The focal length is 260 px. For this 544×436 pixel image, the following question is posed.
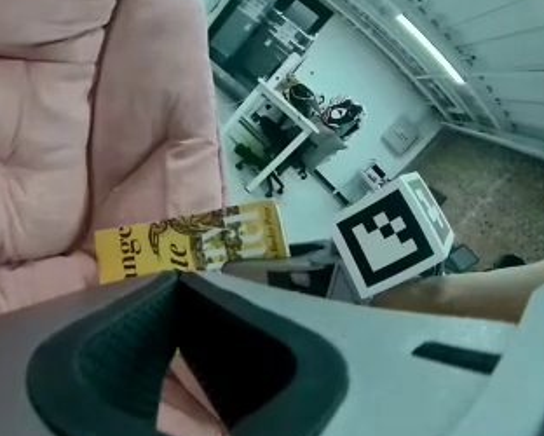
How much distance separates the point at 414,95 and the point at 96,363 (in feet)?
18.823

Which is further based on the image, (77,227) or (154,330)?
(77,227)

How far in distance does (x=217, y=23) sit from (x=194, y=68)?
16.307ft

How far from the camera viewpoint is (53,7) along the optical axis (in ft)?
0.565

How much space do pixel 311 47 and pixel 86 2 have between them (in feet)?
16.207

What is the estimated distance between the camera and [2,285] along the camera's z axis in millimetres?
233

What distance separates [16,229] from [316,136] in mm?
2372

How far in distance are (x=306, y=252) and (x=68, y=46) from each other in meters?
0.386

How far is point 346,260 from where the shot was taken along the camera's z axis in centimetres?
21.0

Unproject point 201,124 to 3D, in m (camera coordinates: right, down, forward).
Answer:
(-0.099, -0.136, 0.363)

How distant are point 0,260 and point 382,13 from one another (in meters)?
4.909

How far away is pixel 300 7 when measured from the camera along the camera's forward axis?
13.000 ft

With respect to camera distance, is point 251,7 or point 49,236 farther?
point 251,7

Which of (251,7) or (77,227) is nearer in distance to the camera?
(77,227)

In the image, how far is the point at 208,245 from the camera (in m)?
0.277

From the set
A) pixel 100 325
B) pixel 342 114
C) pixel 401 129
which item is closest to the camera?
pixel 100 325

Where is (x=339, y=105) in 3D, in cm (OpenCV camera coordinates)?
(68.8, -102.7, 246.0)

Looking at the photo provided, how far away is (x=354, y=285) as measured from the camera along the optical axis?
8.17 inches

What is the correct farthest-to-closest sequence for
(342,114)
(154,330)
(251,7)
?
(251,7), (342,114), (154,330)

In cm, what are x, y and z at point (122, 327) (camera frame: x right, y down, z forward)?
(-4.2, 3.6, 7.2)

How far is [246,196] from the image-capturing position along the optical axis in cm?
229.3

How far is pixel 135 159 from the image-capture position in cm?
34.2

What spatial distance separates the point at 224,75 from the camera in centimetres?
421.5
